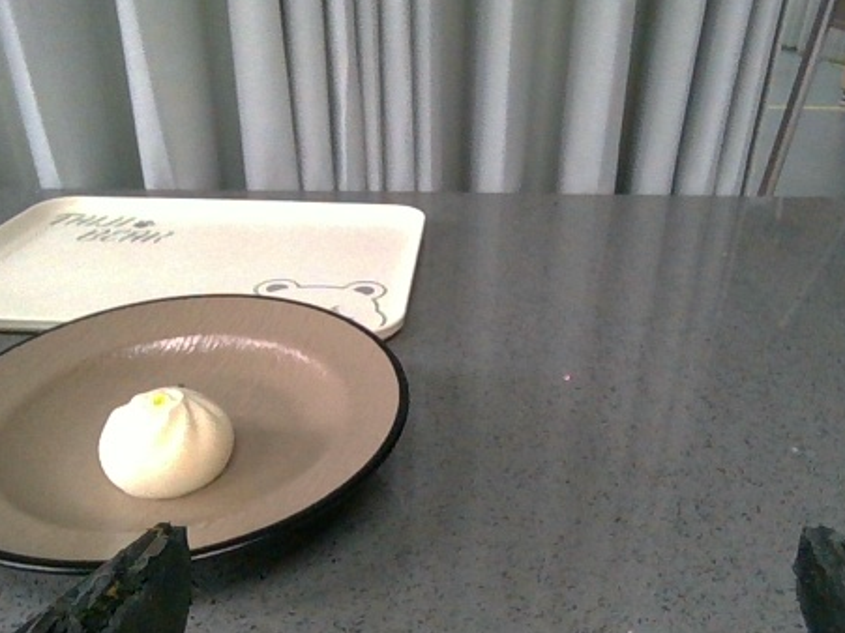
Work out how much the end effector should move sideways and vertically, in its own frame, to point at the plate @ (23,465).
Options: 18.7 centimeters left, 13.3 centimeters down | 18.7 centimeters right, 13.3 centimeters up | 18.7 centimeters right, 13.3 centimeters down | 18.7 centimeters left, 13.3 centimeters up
18.7 centimeters left, 13.3 centimeters down
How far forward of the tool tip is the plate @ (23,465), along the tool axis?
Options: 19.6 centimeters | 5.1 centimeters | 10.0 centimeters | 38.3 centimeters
19.6 centimeters
